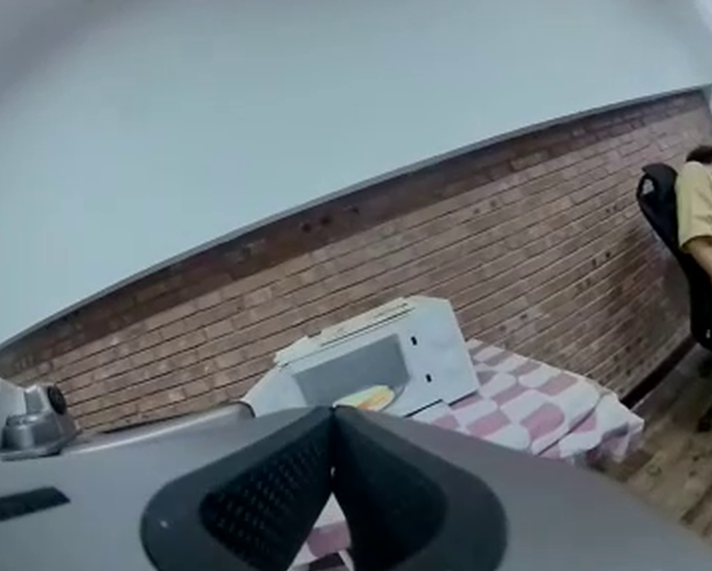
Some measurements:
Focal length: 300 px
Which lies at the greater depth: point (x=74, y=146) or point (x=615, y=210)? Point (x=615, y=210) is further away.
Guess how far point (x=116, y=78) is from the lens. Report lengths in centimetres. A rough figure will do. That's 88 centimetres.
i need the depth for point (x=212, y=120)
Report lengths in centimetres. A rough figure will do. Somewhere near 92 centimetres.
